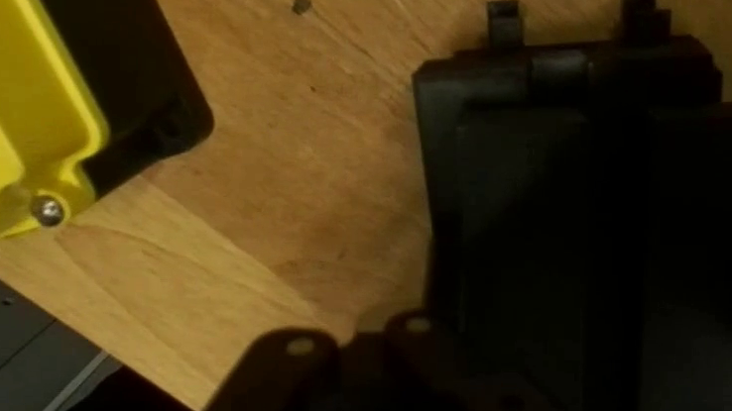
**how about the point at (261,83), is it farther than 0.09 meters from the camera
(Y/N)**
Y

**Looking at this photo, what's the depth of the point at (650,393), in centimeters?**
15.5

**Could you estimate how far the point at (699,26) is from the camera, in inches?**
6.9

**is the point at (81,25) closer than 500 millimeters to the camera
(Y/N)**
Y

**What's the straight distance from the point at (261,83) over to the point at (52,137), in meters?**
0.062

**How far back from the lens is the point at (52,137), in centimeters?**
17.1

